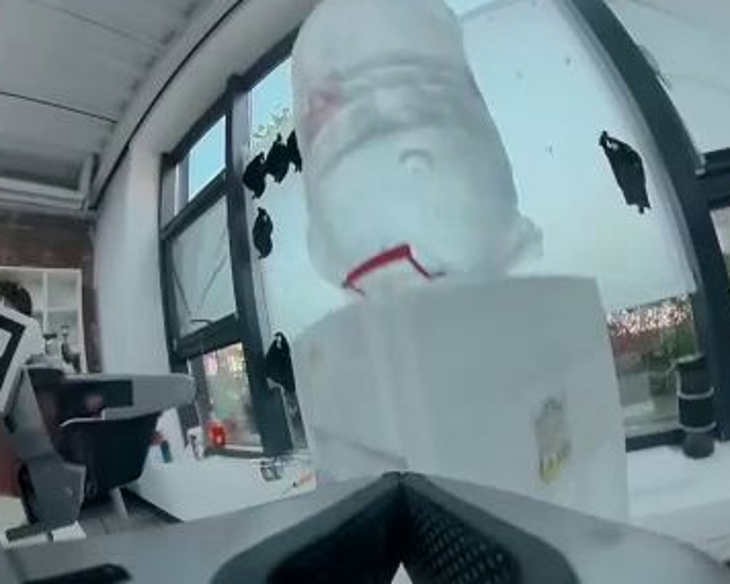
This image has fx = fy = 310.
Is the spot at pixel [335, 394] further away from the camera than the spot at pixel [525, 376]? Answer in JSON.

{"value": true}

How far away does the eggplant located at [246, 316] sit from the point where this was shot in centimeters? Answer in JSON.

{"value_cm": null}

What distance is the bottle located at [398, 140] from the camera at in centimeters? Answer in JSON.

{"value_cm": 28.6}

